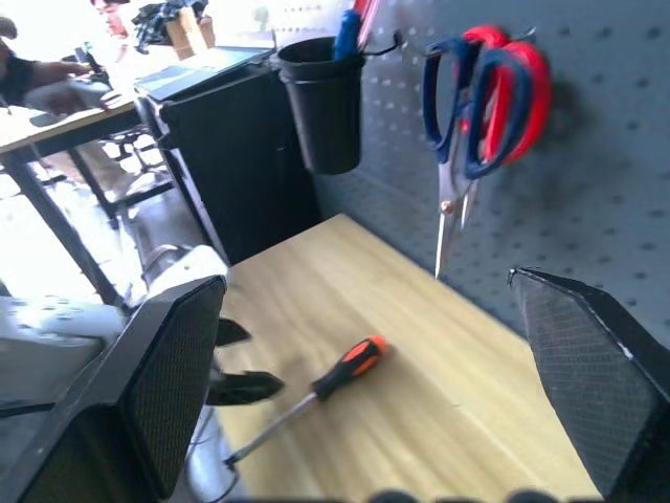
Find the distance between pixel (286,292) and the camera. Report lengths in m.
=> About 0.544 m.
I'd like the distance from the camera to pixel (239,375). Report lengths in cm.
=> The camera is 33.3 cm from pixel (239,375).
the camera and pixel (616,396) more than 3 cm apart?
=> yes
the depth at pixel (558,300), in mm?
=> Roughly 84 mm from the viewpoint.
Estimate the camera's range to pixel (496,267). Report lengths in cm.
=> It's roughly 39.7 cm from the lens.
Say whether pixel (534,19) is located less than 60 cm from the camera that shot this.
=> yes
